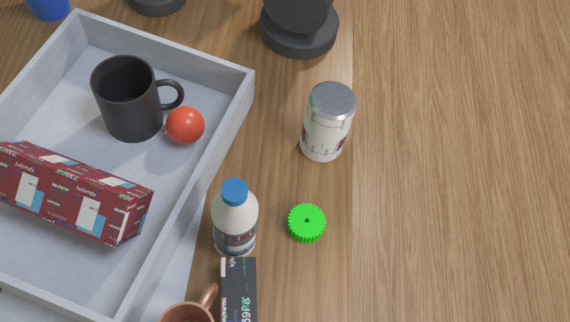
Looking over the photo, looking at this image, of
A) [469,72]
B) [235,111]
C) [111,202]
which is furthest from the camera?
[469,72]

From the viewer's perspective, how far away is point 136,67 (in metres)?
0.724

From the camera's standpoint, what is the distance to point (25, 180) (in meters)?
0.621

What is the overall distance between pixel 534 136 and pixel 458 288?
591mm

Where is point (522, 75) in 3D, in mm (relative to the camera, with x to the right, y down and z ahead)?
(805, -290, 1705)

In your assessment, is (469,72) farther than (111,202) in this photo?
Yes

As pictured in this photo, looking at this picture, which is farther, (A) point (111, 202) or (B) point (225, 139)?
(B) point (225, 139)

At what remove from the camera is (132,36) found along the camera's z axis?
0.772 metres

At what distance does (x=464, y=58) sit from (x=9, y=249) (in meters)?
1.514

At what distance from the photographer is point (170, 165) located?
29.04 inches

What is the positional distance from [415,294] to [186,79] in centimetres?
84.2

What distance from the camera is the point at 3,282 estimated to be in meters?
0.571

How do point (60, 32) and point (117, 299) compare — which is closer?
point (117, 299)

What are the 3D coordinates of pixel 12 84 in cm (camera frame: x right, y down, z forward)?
(-37.8, -10.7, 69.9)

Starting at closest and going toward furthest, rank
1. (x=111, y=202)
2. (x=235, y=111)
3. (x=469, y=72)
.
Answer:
1. (x=111, y=202)
2. (x=235, y=111)
3. (x=469, y=72)

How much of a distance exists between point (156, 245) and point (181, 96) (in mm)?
238

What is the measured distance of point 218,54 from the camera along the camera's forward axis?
0.855 meters

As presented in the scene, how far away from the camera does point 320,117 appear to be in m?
0.667

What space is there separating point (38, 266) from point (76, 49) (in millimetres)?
351

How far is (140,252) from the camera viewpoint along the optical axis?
67.0 centimetres

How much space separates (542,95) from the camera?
1.669 m

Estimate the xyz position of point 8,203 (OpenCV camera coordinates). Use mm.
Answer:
(-345, 53, 627)

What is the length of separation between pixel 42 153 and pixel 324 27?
0.486 m
